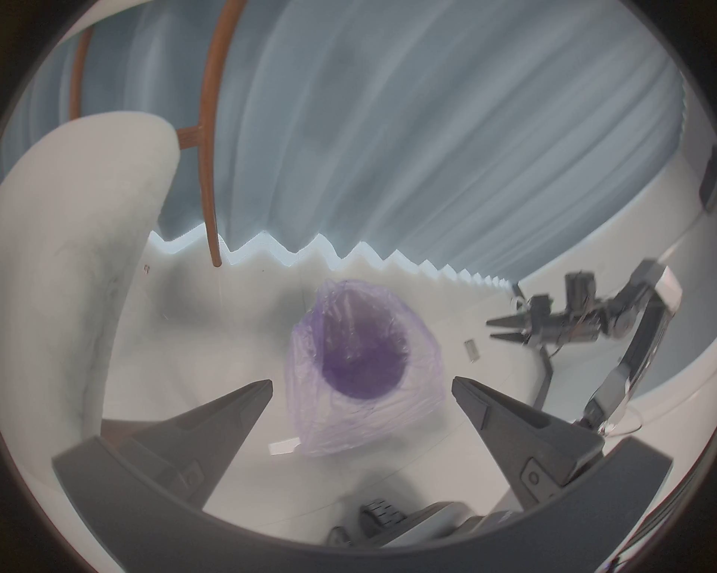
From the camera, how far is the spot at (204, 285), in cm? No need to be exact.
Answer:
From the viewpoint of this photo, the spot at (204, 285) is 46 cm away.
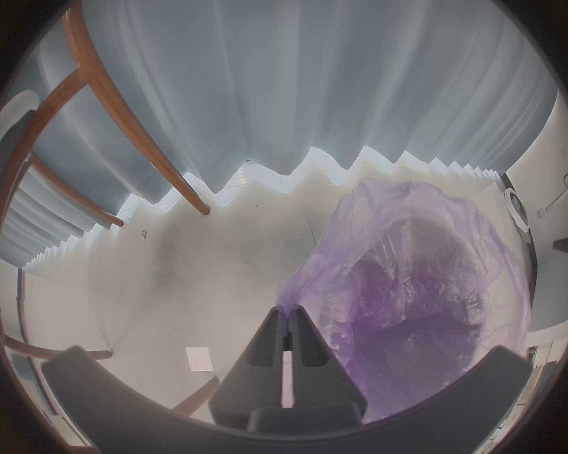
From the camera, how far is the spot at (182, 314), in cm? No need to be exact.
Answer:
From the viewpoint of this photo, the spot at (182, 314) is 29 cm away.
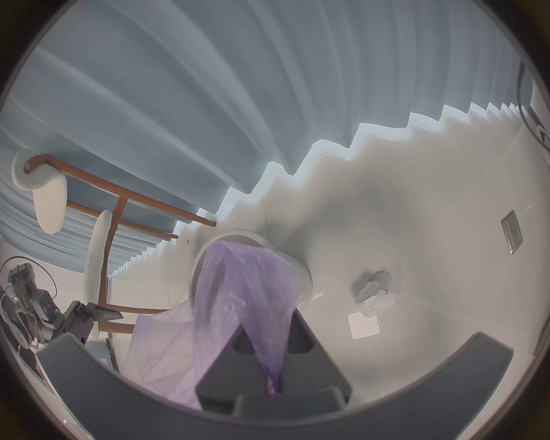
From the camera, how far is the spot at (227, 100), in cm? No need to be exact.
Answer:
From the viewpoint of this photo, the spot at (227, 100) is 31 cm away.
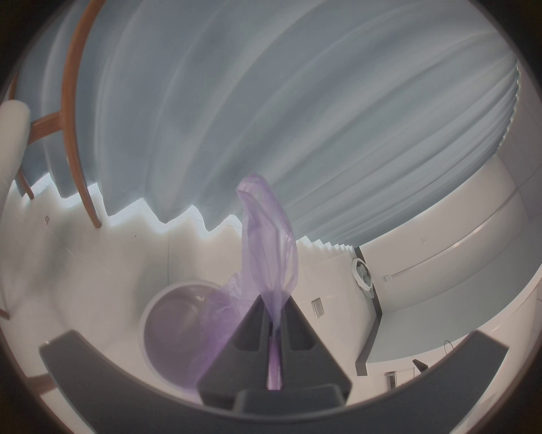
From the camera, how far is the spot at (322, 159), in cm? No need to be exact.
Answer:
From the viewpoint of this photo, the spot at (322, 159) is 47 cm away.
